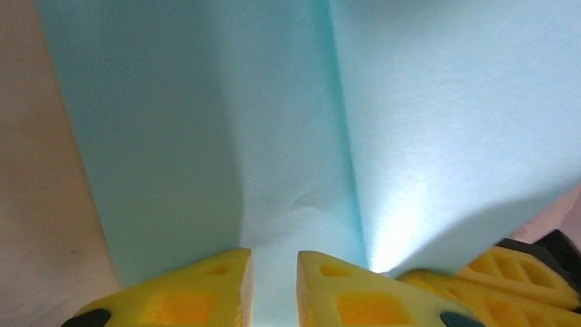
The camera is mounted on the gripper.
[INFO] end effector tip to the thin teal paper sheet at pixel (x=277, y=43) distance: 5.5 centimetres.
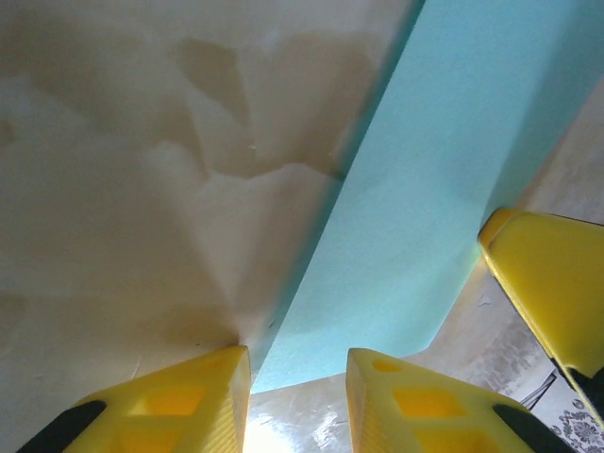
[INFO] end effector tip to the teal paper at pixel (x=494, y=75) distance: 9.0 centimetres.
